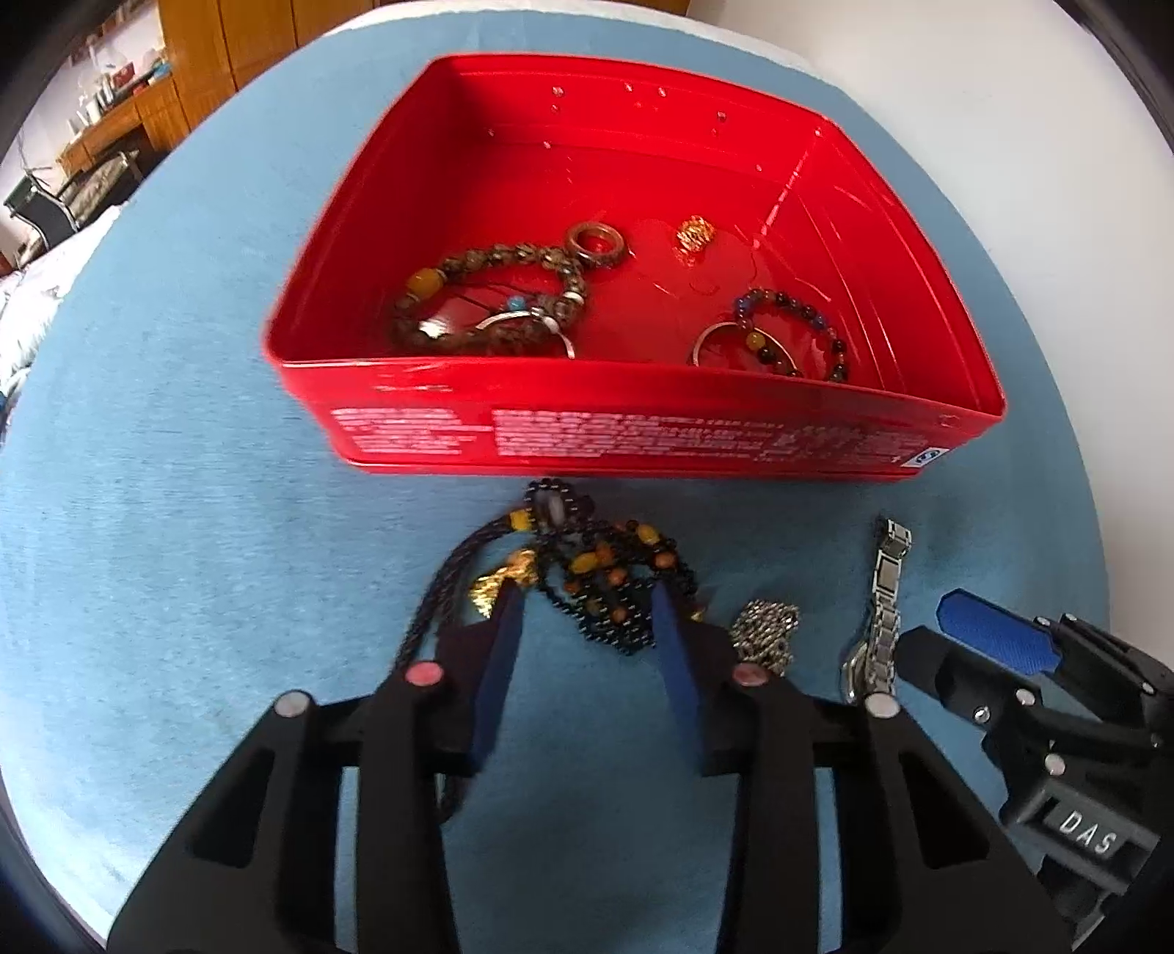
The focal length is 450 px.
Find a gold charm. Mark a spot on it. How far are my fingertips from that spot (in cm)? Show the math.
Where the fingertips would meet: pixel (586, 601), depth: about 13.1 cm
Gold charm: pixel (478, 591), depth: about 13.1 cm
Forward = object depth - fingertip depth = 13.1 - 13.1 = 0.0 cm
Right of the fingertips: about -3.2 cm
Down from the fingertips: about -0.2 cm
Total distance = sqrt(forward^2 + right^2 + down^2) = sqrt(0.0^2 + (-3.2)^2 + (-0.2)^2) = 3.2 cm
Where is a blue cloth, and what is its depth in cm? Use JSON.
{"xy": [221, 544], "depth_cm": 12.3}
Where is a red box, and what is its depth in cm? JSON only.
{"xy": [503, 147], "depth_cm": 20.9}
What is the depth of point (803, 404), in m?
0.106
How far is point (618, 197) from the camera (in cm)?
20.4
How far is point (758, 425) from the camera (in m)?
0.116
